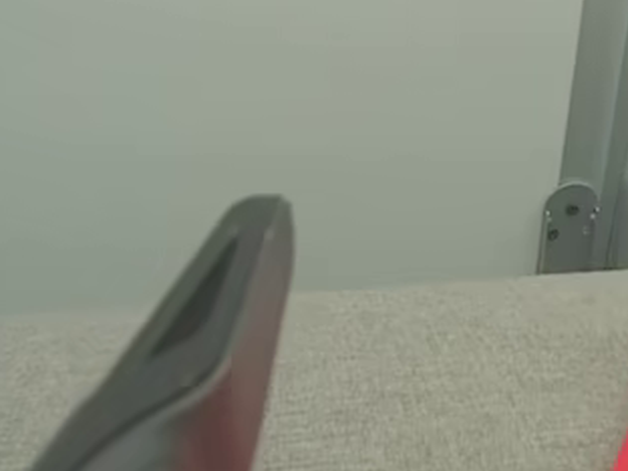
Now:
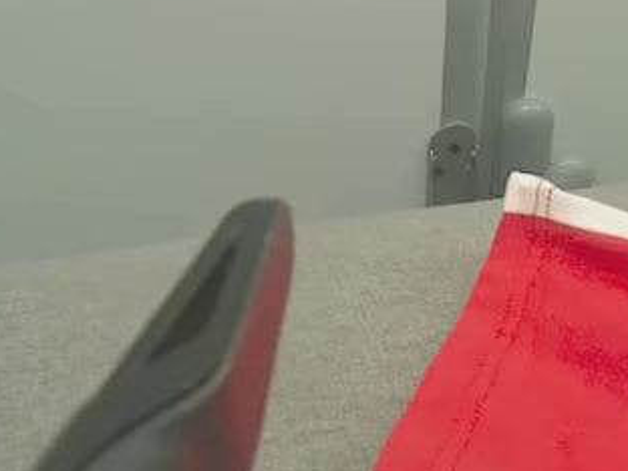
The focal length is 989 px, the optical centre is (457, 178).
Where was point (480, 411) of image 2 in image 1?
out of view
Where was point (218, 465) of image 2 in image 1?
on the gripper
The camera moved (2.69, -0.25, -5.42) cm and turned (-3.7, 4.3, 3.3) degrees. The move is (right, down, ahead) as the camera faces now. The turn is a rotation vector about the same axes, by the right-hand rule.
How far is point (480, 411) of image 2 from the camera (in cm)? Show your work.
Same point in image 1: out of view, so can't triangulate
Depth ≈ 25.6 cm
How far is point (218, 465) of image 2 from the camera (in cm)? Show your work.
Same point in image 1: it moves with the camera, so can't triangulate
Depth ≈ 8.2 cm
